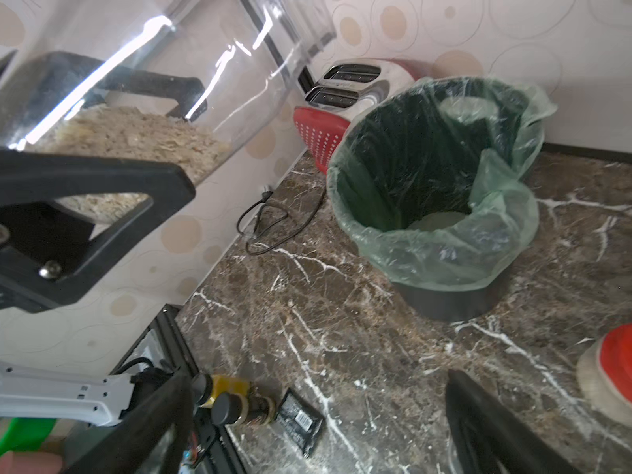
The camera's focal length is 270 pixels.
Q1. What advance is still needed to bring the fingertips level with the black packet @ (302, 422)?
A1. 188 millimeters

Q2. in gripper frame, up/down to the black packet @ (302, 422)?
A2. down 343 millimeters

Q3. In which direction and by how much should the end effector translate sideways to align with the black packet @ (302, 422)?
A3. left 27 millimeters

